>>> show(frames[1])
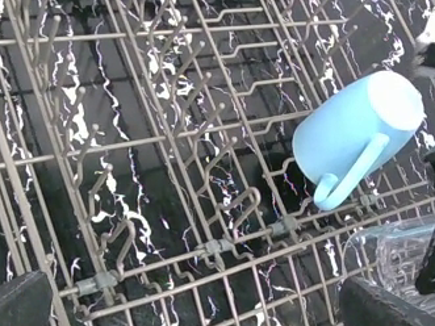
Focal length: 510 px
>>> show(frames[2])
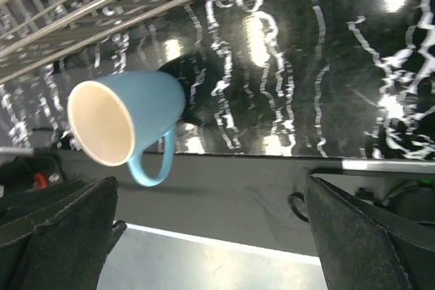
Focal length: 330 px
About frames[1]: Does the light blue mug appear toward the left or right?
right
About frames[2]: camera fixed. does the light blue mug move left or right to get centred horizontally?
right
